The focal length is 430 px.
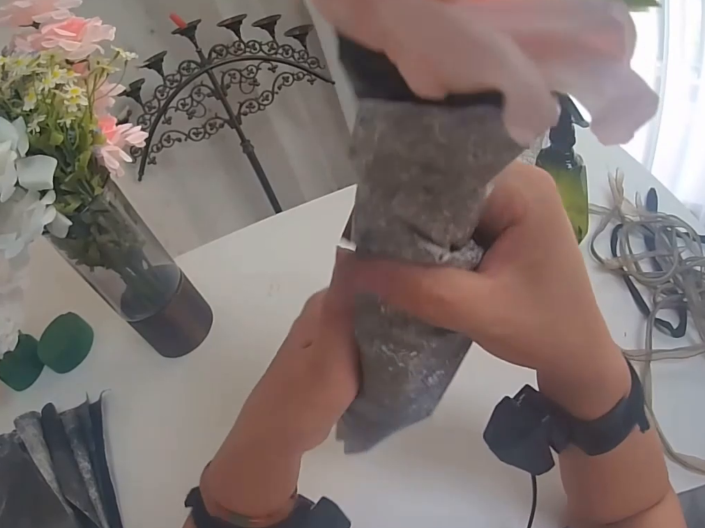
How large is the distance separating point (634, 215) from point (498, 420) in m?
0.440

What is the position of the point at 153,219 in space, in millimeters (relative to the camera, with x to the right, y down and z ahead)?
(-554, -139, 1113)

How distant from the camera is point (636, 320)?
0.410 meters

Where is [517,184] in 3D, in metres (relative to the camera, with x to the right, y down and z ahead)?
(0.056, -0.028, 0.136)

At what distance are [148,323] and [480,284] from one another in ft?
1.488

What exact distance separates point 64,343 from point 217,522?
0.507 meters

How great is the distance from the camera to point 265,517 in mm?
215

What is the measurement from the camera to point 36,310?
58.9cm

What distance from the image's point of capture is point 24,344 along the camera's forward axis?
54.6 centimetres

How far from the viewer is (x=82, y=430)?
442mm

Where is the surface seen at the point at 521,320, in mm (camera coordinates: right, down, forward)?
(61, 18, 144)

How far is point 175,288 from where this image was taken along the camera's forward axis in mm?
484

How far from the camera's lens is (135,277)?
47.0 cm

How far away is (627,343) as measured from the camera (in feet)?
1.296

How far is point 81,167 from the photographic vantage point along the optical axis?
1.067 ft

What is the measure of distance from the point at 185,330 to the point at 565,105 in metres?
0.513
